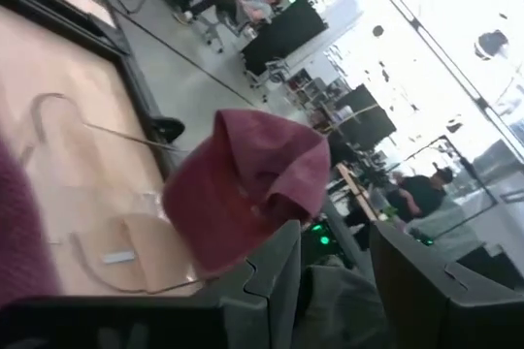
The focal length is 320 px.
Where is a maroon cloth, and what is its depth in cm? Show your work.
Location: (247, 183)
Endpoints: (172, 222), (315, 132)
Size in pixels = sqrt((315 - 172)^2 + (222 - 132)^2) = 169 px
True size ≈ 22.9 cm
Distance from the camera = focal length * true size / size in pixels = 320 * 22.9 / 169 = 43.4 cm
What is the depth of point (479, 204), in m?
3.44
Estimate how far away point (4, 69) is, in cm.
34.4
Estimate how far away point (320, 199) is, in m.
0.36
